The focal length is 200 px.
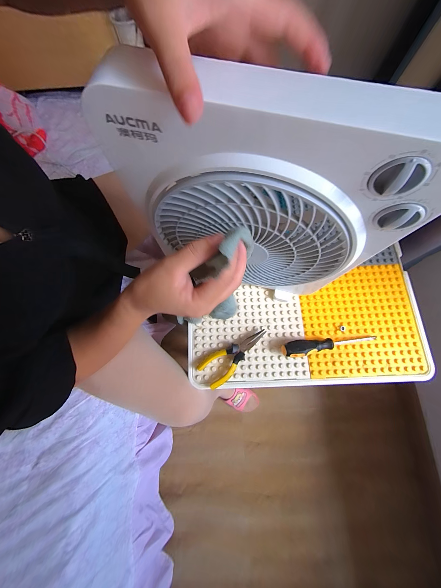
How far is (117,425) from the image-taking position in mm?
474

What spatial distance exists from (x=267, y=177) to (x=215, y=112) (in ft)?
0.199

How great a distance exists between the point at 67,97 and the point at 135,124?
0.824 metres

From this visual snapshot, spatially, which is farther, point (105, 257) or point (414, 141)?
point (105, 257)

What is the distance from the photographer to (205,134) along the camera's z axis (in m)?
0.158

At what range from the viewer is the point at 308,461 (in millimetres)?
712

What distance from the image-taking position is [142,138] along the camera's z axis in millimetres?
176

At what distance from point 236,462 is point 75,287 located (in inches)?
30.99

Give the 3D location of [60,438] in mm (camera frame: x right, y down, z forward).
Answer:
(-342, 309, 432)

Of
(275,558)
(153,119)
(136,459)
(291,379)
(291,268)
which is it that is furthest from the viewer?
(275,558)

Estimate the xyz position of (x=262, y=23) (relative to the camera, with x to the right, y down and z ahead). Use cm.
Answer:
(2.7, -17.5, 13.0)

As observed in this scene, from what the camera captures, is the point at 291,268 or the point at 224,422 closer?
the point at 291,268

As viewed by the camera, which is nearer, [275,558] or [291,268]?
[291,268]

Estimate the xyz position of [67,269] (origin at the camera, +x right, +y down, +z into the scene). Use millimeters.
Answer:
(-265, -42, 350)

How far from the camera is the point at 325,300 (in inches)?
18.16

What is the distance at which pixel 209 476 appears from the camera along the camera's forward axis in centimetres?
73.8

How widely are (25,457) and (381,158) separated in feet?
2.424

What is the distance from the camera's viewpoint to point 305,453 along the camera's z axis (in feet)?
2.378

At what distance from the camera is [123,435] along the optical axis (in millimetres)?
485

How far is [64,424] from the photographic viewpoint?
1.430 ft

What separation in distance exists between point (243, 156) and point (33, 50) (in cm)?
81.1

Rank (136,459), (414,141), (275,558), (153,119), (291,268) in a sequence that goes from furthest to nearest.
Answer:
(275,558)
(136,459)
(291,268)
(153,119)
(414,141)

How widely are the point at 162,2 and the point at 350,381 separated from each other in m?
0.539
